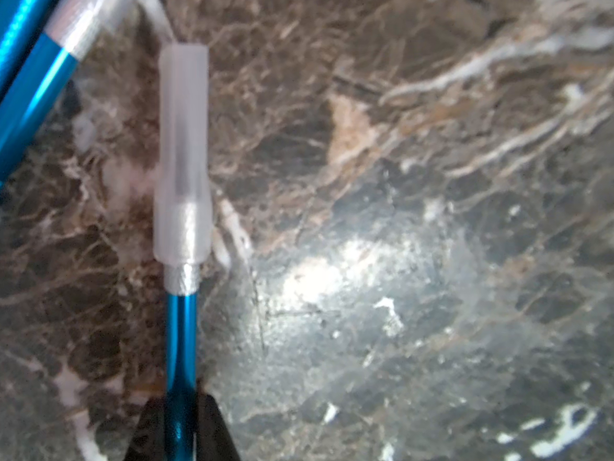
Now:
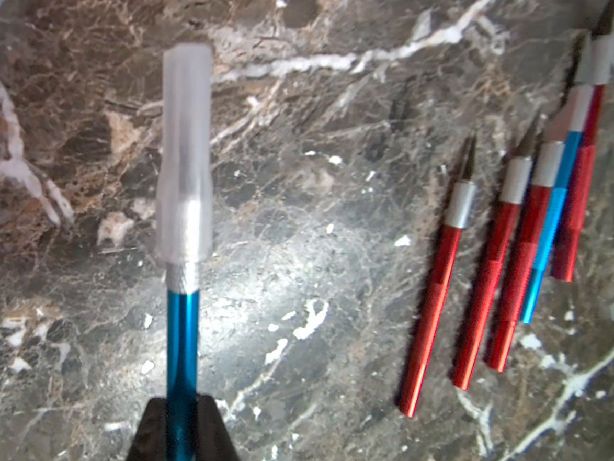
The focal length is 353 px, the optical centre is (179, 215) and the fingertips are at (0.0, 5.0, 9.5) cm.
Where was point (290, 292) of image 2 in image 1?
[544, 393]
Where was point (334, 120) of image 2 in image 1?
out of view
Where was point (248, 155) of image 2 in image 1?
[541, 182]
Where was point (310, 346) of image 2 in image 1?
out of view
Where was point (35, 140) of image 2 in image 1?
[214, 135]
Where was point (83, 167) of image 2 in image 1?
[279, 184]
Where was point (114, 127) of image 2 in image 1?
[340, 123]
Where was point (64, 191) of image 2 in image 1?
[245, 219]
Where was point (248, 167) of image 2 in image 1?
[535, 202]
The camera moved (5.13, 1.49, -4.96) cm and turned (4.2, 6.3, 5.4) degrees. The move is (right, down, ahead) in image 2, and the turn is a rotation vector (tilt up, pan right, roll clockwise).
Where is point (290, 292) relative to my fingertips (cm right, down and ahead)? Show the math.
Same point in image 1: (544, 393)
Lens distortion: small
Without the rotation = (544, 393) rotated by (-4.2, -6.3, -5.4) degrees = (497, 375)
Shift in x = 497 − 290 = 207 px
Pixels from centre = 497 − 179 = 318 px
Depth = (focal length × move right − pixels from centre × move ahead) ÷ shift = (353 × 5.13 − 318 × (-4.96)) ÷ 207 = (1810.89 − (-1577.28)) ÷ 207 = 3388.17 ÷ 207 = 16.4 cm
Right of the camera ≈ 5.2 cm
Down from the camera ≈ 3.4 cm
From the fingertips = (right, down, depth) − fingertips = (5.2, 3.4, 16.4) − (0.0, 5.0, 9.5) = (5.2, -1.6, 6.9) cm
If I closed now, would that point be between the fingertips? no
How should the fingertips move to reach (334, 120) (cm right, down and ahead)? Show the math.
Same point in image 1: out of view, so can't triangulate
Depth by eye ≈ 15.4 cm
Right of the camera ≈ 6.8 cm
Down from the camera ≈ -3.9 cm
From the fingertips = (right, down, depth) − fingertips = (6.8, -3.9, 15.4) − (0.0, 5.0, 9.5) = (6.8, -8.9, 5.9) cm
If I closed now, would that point be between the fingertips? no
